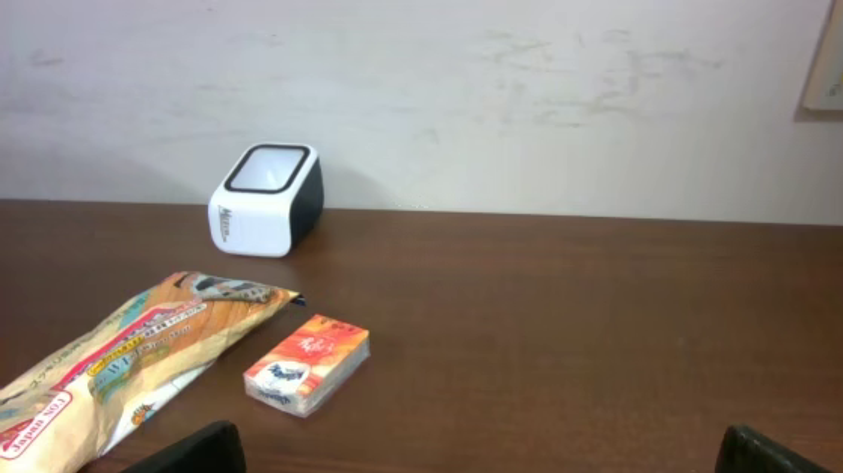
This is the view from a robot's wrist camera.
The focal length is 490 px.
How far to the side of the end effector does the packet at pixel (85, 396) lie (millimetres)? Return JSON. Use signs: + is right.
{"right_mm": -229}
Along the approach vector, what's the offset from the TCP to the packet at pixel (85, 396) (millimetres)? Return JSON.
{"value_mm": 151}
